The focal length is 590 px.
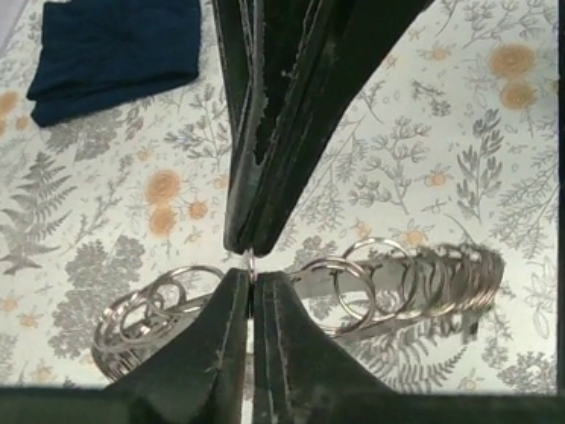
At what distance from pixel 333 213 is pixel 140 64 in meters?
0.30

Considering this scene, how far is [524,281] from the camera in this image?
0.45 meters

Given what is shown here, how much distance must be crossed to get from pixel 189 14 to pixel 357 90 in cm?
61.7

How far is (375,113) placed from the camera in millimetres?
563

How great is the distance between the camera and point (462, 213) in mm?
489

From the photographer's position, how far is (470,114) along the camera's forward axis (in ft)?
1.74

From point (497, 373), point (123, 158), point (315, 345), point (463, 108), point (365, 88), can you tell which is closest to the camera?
point (315, 345)

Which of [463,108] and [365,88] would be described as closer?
[463,108]

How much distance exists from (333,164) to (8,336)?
36.1cm

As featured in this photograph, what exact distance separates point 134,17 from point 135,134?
0.493ft

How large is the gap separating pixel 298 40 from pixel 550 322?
0.39 m

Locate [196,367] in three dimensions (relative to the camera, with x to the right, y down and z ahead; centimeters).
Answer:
(-1.2, 2.2, 8.4)

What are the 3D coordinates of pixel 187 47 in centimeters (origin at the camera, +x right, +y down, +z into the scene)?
(-10.7, -18.5, 66.3)

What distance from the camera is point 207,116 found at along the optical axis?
24.79 inches

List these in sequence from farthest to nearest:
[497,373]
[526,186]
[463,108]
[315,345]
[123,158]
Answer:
[123,158]
[463,108]
[526,186]
[497,373]
[315,345]

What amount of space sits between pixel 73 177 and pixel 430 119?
38.7cm

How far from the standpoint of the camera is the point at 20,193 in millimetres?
665

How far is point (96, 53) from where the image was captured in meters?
0.69

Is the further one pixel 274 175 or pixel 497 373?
pixel 497 373

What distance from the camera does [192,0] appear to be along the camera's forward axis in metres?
0.70

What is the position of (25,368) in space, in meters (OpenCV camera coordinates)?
(-0.245, 0.149, 0.552)

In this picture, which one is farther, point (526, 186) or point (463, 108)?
point (463, 108)

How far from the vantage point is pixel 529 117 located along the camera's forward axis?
51.1 cm
